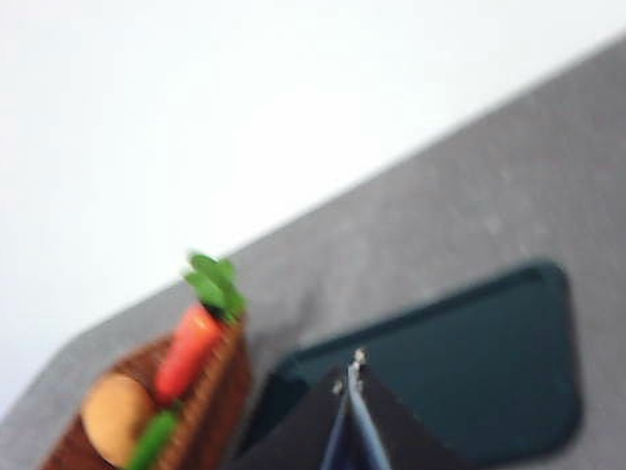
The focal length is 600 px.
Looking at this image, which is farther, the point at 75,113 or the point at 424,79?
the point at 75,113

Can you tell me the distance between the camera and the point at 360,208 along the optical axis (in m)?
0.747

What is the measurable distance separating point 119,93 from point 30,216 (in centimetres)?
27.5

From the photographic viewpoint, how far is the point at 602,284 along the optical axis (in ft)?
1.245

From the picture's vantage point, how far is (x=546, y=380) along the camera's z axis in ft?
1.112

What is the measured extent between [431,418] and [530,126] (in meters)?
0.381

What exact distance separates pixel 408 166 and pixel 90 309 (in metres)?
0.612

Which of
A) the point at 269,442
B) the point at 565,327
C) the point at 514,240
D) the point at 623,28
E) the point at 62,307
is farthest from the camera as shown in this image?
the point at 62,307

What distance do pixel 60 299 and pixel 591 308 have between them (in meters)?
0.904

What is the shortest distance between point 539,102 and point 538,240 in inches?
10.56

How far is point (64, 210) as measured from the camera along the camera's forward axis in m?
0.948

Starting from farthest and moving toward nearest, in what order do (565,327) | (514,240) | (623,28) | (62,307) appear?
1. (62,307)
2. (623,28)
3. (514,240)
4. (565,327)

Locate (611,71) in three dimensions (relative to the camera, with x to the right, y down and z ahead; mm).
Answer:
(309, -169, 618)

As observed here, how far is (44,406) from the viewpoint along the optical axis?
88.0cm

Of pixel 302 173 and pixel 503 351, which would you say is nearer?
pixel 503 351

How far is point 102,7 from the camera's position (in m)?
0.776

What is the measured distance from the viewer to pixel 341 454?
4.30 inches

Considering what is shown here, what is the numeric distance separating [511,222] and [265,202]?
43.9 cm

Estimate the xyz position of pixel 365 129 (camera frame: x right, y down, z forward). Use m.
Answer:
(0.068, -0.136, 0.781)

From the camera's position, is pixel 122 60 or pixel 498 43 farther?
pixel 122 60

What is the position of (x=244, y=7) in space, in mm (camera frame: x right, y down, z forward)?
(-81, -269, 736)

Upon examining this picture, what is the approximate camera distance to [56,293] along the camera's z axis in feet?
3.409

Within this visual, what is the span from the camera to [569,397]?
320mm
